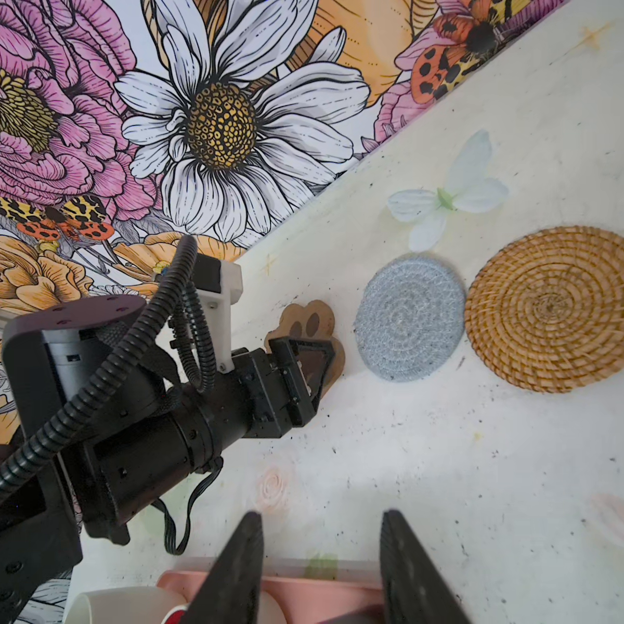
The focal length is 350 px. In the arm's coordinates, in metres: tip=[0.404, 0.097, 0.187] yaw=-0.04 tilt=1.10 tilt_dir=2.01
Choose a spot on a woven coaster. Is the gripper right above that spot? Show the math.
Woven coaster: at (564, 304)
Spot straight below the gripper: (513, 517)
Offset right in the picture ≈ 0.058 m
Offset up in the picture ≈ 0.114 m
Picture right, in the arm's axes = (cos(yaw), sin(yaw)) = (cos(-0.04), sin(-0.04)) = (0.999, -0.040)
Picture up, in the arm's axes = (-sin(yaw), cos(yaw)) = (0.040, 0.999)
Move = offset right × picture right + offset up × picture up = 0.058 × (0.999, -0.040) + 0.114 × (0.040, 0.999) = (0.063, 0.112) m
Goal = tip + move = (0.404, 0.097) + (0.063, 0.112) = (0.467, 0.209) m
Length of the move = √(0.063² + 0.112²) = 0.129 m
Lined up (within 0.02 m)? 0.129 ≥ 0.02, so no
